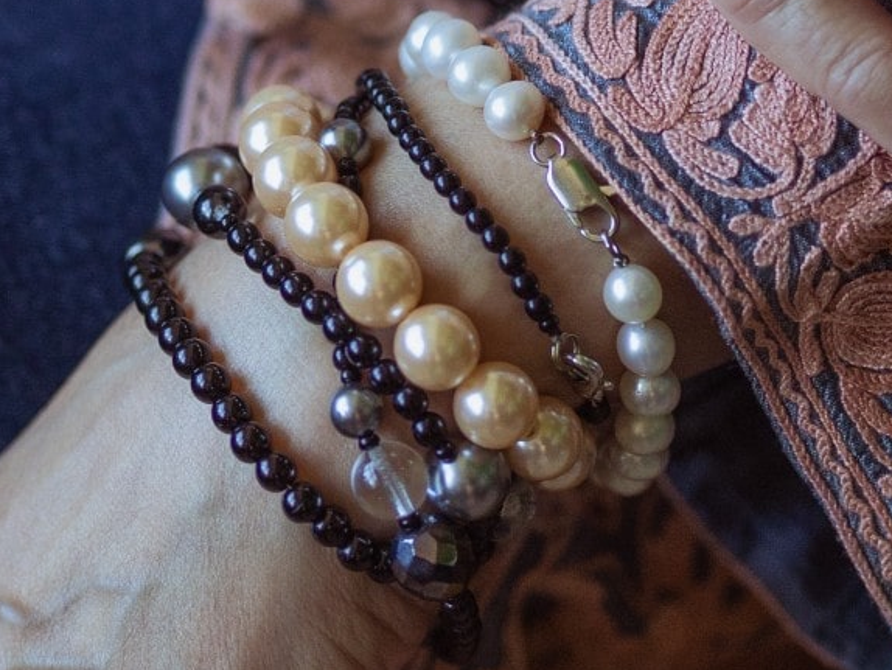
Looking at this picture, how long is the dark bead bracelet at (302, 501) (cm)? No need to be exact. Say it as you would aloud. seven centimetres
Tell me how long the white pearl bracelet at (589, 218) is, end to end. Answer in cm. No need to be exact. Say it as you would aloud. six centimetres
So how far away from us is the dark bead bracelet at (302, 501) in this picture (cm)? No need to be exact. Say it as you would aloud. twenty-eight centimetres
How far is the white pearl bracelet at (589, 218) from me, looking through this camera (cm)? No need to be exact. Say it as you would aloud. twenty-nine centimetres
